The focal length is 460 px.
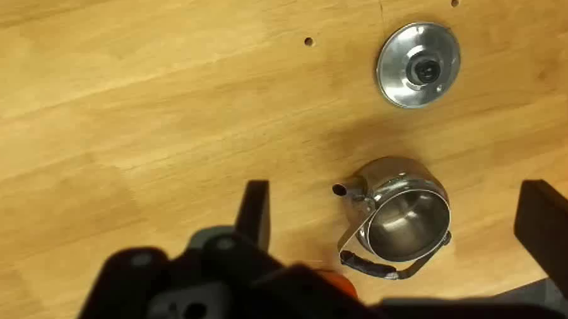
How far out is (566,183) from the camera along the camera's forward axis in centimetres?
60.3

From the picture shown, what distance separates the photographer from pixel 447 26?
1.573ft

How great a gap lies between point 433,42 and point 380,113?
9.5cm

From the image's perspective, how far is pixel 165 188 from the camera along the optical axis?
51.8cm

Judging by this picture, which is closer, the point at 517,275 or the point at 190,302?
the point at 190,302

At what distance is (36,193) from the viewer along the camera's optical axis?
0.500 m

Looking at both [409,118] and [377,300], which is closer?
[409,118]

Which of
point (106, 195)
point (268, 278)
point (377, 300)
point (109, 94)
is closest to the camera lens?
point (268, 278)

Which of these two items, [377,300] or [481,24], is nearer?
[481,24]

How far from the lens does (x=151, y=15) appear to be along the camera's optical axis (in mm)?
436

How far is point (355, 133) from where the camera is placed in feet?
1.711

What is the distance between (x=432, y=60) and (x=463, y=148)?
13.0 cm

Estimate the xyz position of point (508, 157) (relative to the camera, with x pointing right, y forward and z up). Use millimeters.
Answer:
(284, 570, 2)

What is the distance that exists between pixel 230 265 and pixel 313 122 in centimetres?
40.8

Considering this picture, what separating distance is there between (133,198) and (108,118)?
0.095 m

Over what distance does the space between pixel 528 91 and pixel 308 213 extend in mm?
299

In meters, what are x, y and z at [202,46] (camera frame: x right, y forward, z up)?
(-0.079, 0.456, 0.110)

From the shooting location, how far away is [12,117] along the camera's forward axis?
462mm

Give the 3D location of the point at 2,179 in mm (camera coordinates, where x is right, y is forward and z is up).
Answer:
(-283, 488, -20)

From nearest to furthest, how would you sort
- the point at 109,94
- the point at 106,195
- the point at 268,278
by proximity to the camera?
the point at 268,278 → the point at 109,94 → the point at 106,195

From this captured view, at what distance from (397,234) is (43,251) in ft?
1.293

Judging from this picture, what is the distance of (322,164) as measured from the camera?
0.533 metres

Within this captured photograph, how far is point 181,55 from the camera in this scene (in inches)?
17.95
